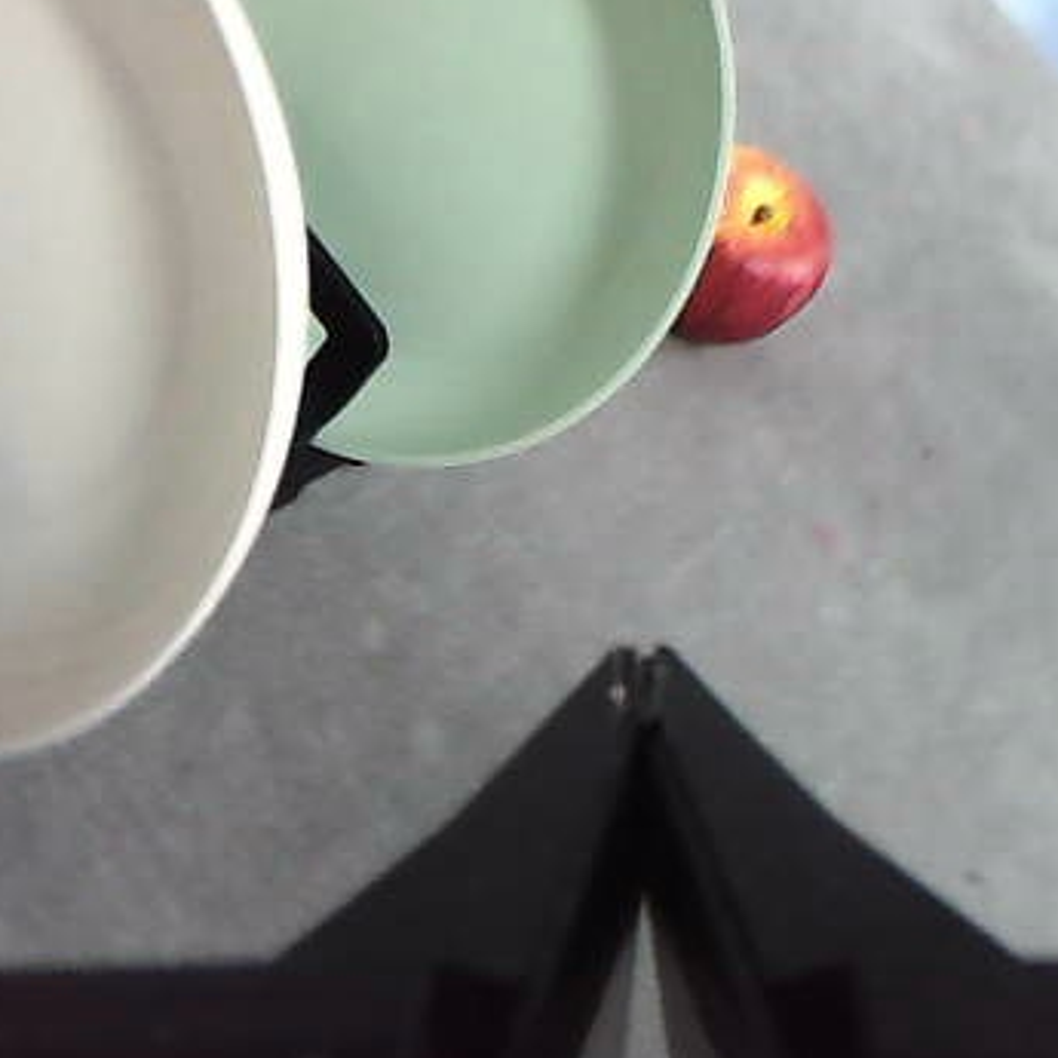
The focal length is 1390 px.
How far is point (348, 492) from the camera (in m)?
0.440
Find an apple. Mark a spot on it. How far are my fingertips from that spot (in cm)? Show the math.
Where the fingertips would meet: pixel (650, 747), depth ≈ 12.3 cm
Apple: pixel (771, 256), depth ≈ 52.4 cm
Forward = object depth - fingertip depth = 52.4 - 12.3 = 40.1 cm
Right of the fingertips ≈ 4.9 cm
Down from the fingertips ≈ -8.9 cm
Distance = √(forward² + right² + down²) = √(40.1² + 4.9² + (-8.9)²) = 41.4 cm
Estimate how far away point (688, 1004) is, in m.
0.101
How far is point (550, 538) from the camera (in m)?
0.475
